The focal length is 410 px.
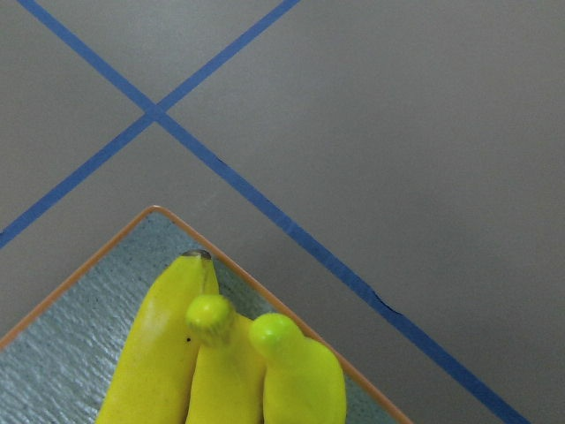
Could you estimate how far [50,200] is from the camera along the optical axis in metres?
0.282

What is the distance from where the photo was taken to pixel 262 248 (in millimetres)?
274

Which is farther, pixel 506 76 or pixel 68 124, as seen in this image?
pixel 506 76

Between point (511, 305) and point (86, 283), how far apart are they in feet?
0.843

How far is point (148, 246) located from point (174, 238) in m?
0.014

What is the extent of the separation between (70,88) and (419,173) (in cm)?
27.1

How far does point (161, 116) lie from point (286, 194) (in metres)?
0.113

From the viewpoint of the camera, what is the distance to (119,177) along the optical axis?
0.289 metres

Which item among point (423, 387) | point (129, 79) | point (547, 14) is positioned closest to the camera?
point (423, 387)

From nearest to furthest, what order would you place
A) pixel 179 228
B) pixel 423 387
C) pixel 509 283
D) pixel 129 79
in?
pixel 179 228
pixel 423 387
pixel 509 283
pixel 129 79

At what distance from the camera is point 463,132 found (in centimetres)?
31.1

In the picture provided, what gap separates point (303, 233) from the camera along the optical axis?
279 millimetres

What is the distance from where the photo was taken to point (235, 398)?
162 millimetres

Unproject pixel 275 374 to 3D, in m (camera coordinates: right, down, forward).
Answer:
(-0.003, 0.060, 0.154)

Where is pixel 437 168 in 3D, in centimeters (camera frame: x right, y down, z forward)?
(11.3, -3.3, 30.0)

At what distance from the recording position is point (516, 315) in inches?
10.44

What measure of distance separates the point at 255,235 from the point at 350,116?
119 millimetres

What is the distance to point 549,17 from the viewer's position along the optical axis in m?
0.356

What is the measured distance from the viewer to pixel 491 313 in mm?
265

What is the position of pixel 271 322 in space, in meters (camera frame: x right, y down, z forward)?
(-0.004, 0.040, 0.152)

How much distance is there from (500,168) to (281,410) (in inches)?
9.56

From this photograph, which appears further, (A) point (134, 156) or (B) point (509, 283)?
(A) point (134, 156)

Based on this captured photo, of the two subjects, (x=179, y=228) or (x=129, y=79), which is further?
(x=129, y=79)
